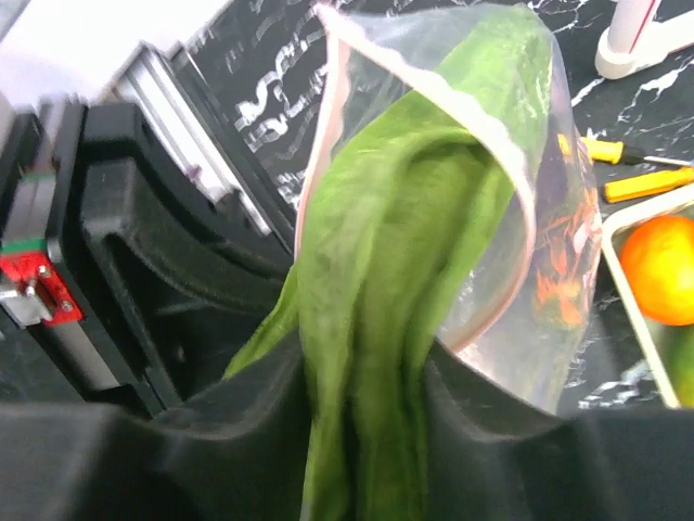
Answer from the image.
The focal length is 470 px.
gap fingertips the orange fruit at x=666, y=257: 28.5 cm
